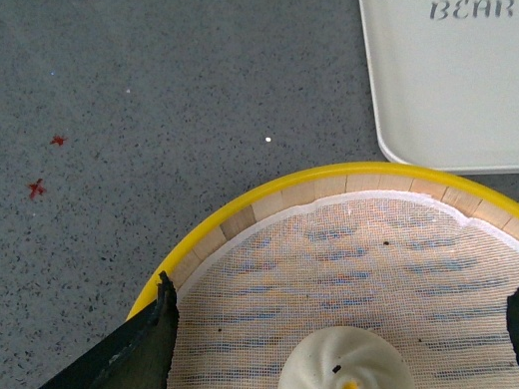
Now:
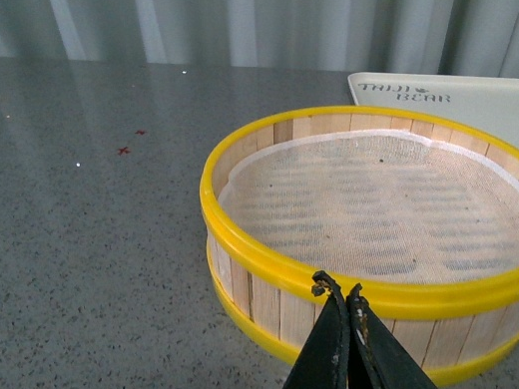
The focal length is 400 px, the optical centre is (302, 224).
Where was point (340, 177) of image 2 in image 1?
[326, 286]
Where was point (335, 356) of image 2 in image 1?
on the gripper
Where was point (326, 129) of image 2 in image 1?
[304, 199]
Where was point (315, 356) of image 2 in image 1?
on the gripper
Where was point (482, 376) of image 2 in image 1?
out of view
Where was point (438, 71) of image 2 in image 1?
out of view
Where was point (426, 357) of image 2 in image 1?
out of view
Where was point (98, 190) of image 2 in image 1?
[6, 285]
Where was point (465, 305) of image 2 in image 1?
out of view
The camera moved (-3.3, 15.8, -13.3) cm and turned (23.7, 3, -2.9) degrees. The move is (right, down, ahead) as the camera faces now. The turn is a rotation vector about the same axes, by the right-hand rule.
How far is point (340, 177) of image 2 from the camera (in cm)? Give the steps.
In image 1: (326, 286)
Lens distortion: small
Without the rotation = (326, 286) rotated by (-23.7, -3, 2.9) degrees = (299, 479)
Shift in y = 479 - 177 = 302 px
Pixels from centre = 479 - 224 = 255 px
Depth = (focal length * move down - pixels from centre * move ahead) / shift = (400 * 15.8 - 255 * (-13.3)) / 302 = (6320 - (-3391.5)) / 302 = 9711.5 / 302 = 32.2 cm
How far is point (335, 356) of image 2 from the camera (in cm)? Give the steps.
In image 1: it moves with the camera, so can't triangulate
Depth by eye: about 7.5 cm
